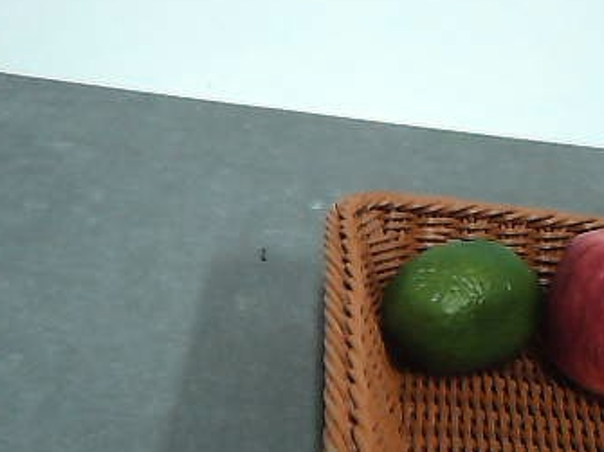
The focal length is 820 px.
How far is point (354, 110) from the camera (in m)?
0.726
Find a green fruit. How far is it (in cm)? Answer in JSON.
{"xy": [460, 303], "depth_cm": 34.1}
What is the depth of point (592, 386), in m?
0.357
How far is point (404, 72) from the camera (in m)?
0.709
